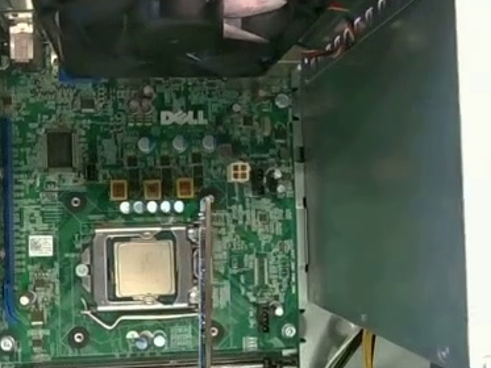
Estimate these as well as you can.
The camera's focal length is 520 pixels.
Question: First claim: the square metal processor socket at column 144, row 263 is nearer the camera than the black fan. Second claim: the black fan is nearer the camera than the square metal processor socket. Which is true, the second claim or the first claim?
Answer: the second claim

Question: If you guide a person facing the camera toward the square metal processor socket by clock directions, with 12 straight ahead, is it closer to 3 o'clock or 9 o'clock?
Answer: 3 o'clock

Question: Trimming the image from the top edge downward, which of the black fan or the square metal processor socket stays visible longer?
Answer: the square metal processor socket

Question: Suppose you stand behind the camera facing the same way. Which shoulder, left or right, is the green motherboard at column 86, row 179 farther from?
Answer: right

